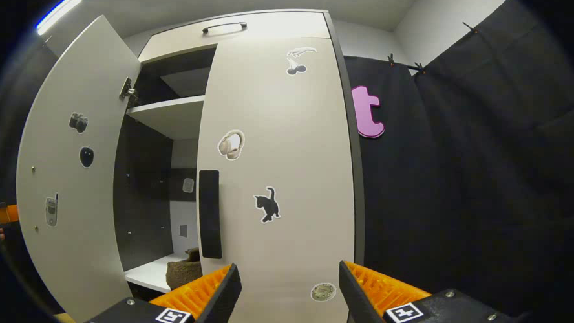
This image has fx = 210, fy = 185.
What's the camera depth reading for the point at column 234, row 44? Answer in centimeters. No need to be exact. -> About 38 centimetres.
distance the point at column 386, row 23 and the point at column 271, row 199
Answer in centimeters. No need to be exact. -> About 253 centimetres.
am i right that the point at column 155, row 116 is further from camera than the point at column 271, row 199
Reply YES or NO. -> YES.
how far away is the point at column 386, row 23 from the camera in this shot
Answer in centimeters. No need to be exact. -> About 162 centimetres.
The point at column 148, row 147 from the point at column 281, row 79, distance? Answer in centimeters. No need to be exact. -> About 43 centimetres.
